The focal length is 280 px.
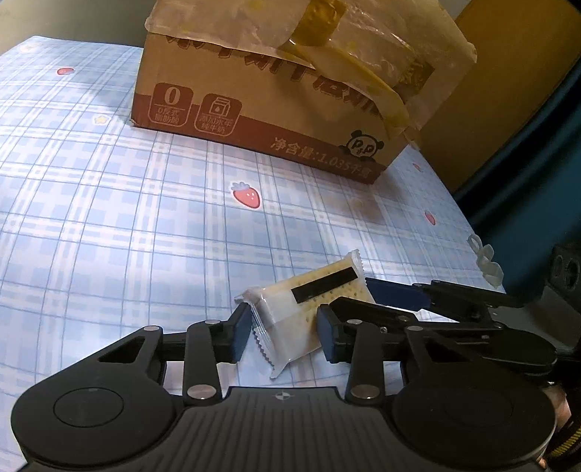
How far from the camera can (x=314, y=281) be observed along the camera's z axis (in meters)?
0.179

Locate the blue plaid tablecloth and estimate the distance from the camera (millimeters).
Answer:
[104,216], 155 millimeters

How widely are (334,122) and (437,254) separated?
217 millimetres

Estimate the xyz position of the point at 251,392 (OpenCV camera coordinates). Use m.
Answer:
(-0.009, 0.038, 0.060)

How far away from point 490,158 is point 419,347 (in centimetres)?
76.1

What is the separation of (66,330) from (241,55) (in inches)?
8.85

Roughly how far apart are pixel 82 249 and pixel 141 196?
0.061 metres

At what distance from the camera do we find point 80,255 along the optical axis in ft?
0.432

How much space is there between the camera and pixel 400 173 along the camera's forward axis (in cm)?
44.1

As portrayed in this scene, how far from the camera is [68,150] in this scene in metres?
0.165

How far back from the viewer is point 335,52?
19.3cm

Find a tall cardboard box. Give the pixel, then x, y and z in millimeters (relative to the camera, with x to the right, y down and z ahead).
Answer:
(275, 104), at (-13, -119, 231)

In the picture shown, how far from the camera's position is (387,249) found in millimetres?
284

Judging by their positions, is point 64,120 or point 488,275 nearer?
point 64,120

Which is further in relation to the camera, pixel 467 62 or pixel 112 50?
pixel 112 50

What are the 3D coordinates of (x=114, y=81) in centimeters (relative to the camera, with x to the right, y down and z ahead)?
(-20.7, -18.6, 24.2)

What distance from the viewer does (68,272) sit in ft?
0.400

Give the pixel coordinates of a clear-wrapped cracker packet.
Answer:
(308, 309)

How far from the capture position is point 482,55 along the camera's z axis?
0.449 metres
